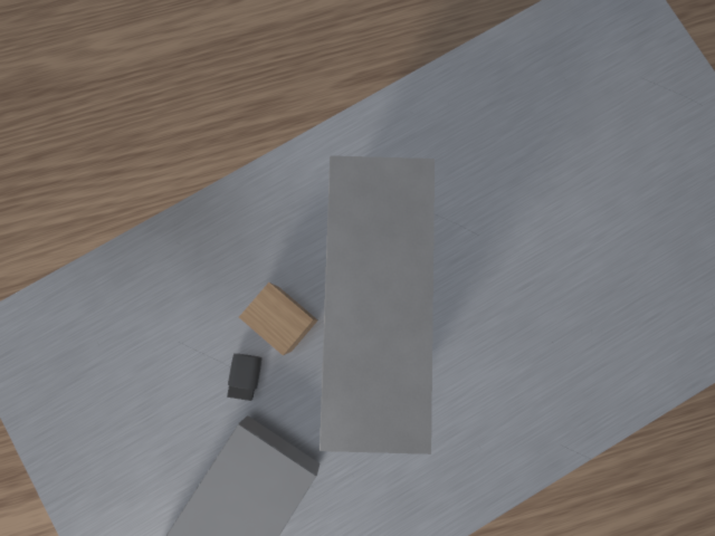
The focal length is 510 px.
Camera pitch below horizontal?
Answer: about 84 deg
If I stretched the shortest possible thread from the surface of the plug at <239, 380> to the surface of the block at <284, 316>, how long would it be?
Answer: about 1.9 centimetres
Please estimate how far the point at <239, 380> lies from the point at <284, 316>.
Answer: about 7.5 centimetres
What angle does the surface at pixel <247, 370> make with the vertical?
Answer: about 87 deg
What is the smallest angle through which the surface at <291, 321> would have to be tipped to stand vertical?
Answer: about 90 deg
